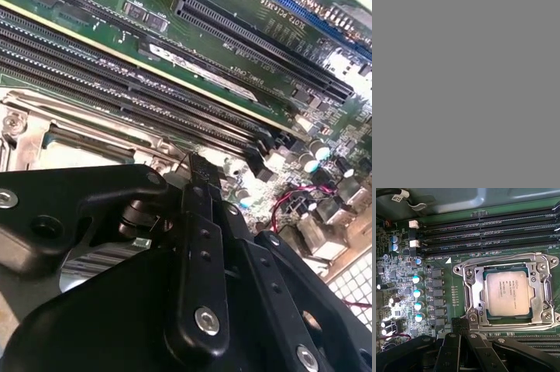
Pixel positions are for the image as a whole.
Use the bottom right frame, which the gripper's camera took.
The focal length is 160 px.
Question: Does the cpu at (507, 294) stretch wider than 2.1 centimeters? (yes/no)
Answer: Yes.

Question: Guess how far the cover at (480, 295) is from the lens. [centimeters] Number only.
Answer: 16.4

